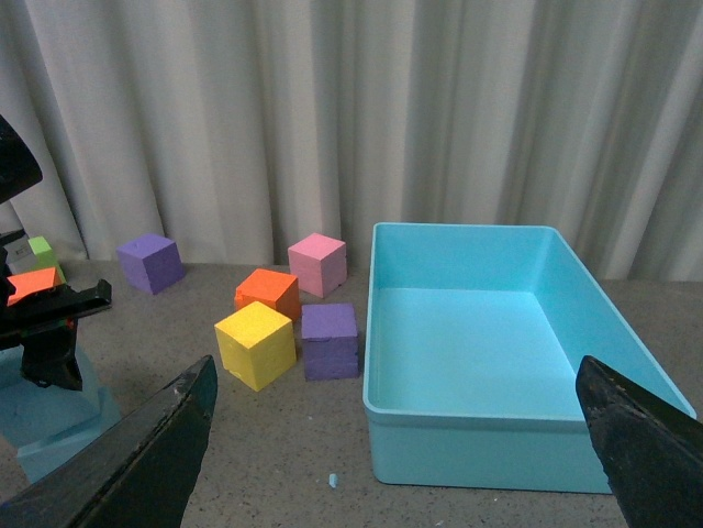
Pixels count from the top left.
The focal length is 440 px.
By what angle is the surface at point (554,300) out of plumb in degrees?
~3°.
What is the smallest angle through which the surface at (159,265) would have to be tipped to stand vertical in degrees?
~2°.
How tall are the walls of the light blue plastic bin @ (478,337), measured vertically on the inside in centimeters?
~9.7 centimeters.
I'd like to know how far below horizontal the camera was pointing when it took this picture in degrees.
~28°.
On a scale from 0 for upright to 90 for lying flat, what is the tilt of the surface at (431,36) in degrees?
~3°.
